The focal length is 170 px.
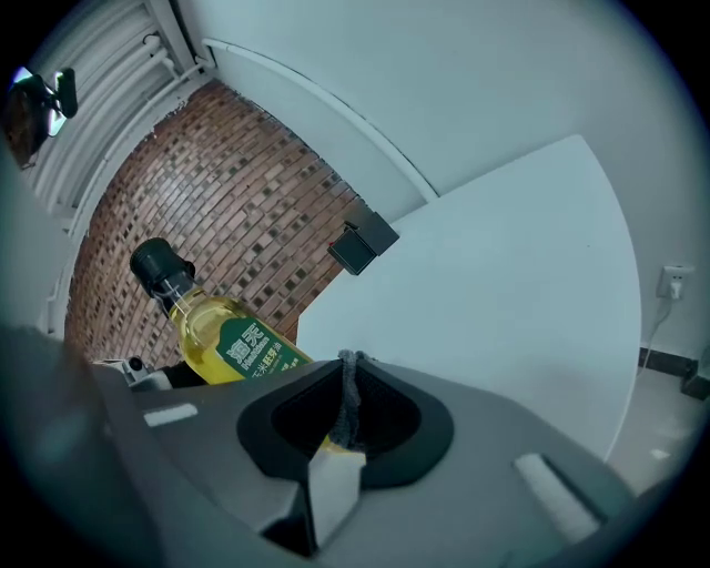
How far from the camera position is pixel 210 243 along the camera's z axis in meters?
0.653

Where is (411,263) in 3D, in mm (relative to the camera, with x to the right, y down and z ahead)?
(96, -29, 271)

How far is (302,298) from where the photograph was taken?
0.791 meters

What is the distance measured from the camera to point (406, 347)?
146 mm

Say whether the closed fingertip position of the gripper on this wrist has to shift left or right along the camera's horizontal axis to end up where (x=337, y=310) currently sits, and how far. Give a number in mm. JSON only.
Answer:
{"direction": "left", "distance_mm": 30}

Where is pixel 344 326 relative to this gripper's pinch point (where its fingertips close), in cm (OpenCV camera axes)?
(-1.0, 2.8, 17.9)

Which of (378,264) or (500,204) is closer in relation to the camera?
(500,204)

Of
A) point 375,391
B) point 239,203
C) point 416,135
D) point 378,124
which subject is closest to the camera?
point 375,391

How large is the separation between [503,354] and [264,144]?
110.5 centimetres

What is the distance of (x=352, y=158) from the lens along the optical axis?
23.50 inches

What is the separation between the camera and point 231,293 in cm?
70.0

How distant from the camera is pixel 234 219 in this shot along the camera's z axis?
0.676 meters

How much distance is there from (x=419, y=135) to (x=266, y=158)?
742 mm

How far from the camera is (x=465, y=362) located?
0.303 ft

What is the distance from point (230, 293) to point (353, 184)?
799 millimetres

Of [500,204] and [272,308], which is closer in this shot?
[500,204]

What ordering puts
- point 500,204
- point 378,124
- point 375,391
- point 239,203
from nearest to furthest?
1. point 375,391
2. point 500,204
3. point 378,124
4. point 239,203

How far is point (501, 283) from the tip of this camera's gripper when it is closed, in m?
0.136

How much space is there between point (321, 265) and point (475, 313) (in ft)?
2.429

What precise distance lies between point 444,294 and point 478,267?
1.72 inches

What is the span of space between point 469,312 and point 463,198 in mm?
299

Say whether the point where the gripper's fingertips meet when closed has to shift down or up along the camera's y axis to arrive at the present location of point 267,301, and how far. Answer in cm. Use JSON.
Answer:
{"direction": "down", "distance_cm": 4.7}

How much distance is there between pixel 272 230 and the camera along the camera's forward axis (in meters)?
0.729

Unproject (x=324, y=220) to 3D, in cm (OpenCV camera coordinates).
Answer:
(-14.4, -29.5, 78.5)

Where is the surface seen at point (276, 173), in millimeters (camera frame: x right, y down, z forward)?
(-382, -530, 704)

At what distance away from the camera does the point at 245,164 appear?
65.8 cm

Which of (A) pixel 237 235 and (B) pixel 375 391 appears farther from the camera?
(A) pixel 237 235
